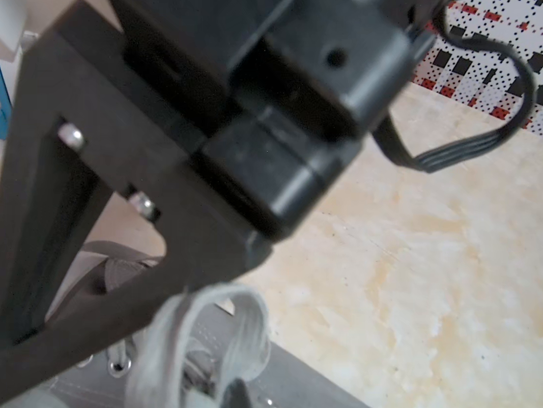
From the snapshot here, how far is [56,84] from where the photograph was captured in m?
0.060

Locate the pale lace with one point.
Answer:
(171,360)

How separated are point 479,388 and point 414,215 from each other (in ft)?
0.458

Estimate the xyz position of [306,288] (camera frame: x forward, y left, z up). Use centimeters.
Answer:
(23.5, -2.3, -5.5)

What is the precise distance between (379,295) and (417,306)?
27mm

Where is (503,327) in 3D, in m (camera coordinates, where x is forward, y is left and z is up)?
(0.258, -0.157, -0.081)

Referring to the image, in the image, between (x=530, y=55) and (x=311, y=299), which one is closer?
(x=311, y=299)

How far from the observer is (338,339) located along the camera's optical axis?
0.706 ft

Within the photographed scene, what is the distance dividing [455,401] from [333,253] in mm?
108

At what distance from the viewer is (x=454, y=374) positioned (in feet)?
0.725

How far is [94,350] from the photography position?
0.234ft

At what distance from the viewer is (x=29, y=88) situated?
60 mm

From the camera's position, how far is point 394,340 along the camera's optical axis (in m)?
0.226

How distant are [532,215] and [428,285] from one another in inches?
6.90

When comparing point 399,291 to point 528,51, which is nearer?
point 399,291

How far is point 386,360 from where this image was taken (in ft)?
0.704

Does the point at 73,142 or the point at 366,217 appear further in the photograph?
the point at 366,217

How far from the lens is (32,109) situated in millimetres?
61
